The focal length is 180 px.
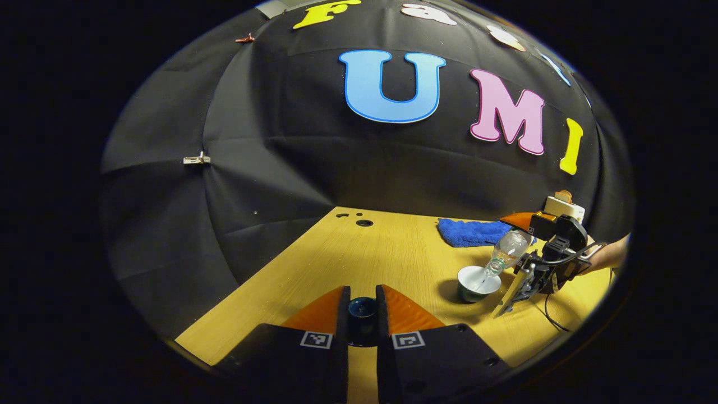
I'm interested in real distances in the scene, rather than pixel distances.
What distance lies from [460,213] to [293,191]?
63.9 centimetres

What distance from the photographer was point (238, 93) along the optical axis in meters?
0.429

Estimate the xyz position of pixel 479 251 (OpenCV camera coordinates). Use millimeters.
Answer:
(324, 141, 389)

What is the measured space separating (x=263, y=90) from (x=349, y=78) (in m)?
0.331

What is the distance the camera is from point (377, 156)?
1.833ft

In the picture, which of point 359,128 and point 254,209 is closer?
point 359,128

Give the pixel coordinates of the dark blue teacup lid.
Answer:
(362, 308)

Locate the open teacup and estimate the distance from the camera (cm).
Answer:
[478,282], 23.0 cm

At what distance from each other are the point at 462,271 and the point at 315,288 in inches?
10.21

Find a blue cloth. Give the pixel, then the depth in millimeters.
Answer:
(471, 231), 463 millimeters

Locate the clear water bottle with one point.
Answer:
[507, 251]

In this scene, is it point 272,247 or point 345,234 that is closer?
point 345,234

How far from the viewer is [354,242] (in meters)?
0.466

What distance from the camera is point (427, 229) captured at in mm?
551

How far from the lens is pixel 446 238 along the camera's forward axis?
462mm

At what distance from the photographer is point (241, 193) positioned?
1.816 ft

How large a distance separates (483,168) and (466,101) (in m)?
0.261

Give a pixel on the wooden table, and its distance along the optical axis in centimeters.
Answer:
(359, 258), 38.5 centimeters

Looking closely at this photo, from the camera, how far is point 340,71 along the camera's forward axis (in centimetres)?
41.9

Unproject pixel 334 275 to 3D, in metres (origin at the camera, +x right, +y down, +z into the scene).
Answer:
(-0.047, 0.152, 0.316)

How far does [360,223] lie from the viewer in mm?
593

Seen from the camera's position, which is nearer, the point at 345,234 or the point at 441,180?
the point at 345,234
